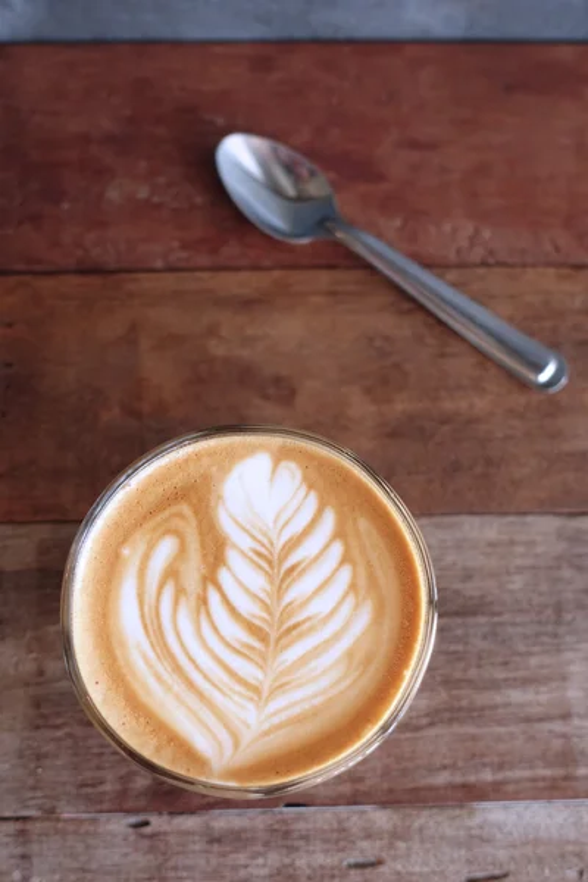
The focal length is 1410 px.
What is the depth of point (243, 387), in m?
0.350
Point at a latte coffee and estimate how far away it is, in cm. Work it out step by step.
Position in the image: (249, 610)
Endpoints: (72, 672), (422, 549)
Span in pixels = sqrt((422 - 72)**2 + (672 - 549)**2) = 371 px
Real span ~ 8.3 cm
Depth = focal length * real span / span in pixels = 1410 * 8.3 / 371 = 31.5 cm
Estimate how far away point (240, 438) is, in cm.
32.5
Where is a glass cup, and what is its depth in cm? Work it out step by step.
Position in the image: (400, 696)
Endpoints: (62, 616), (435, 622)
Span in pixels = sqrt((435 - 62)**2 + (622 - 616)**2) = 373 px
Real span ~ 8.4 cm
Depth = focal length * real span / span in pixels = 1410 * 8.4 / 373 = 31.8 cm
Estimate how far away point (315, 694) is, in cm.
31.3
